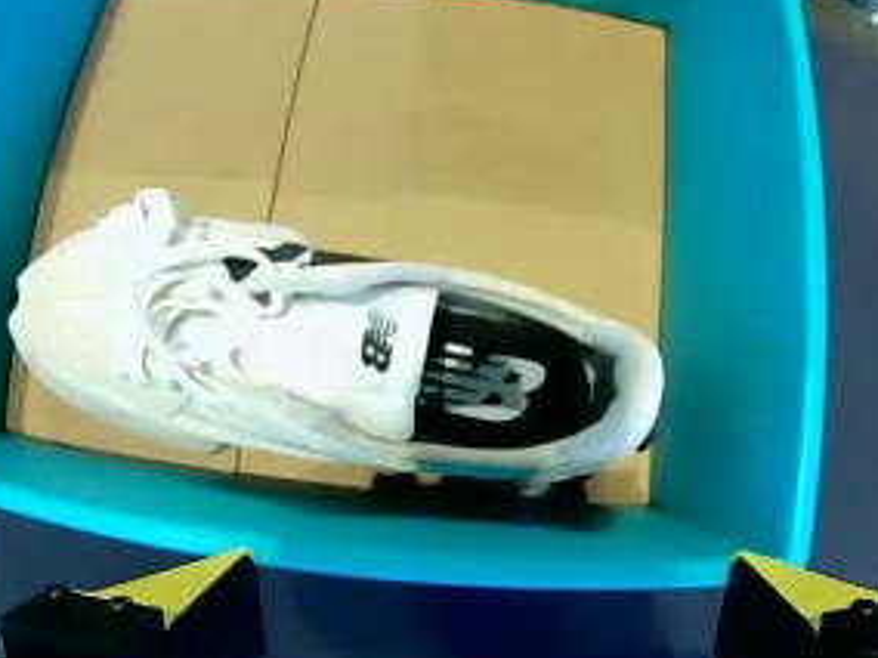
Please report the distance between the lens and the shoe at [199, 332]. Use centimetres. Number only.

22.4

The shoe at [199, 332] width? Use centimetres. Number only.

7.1

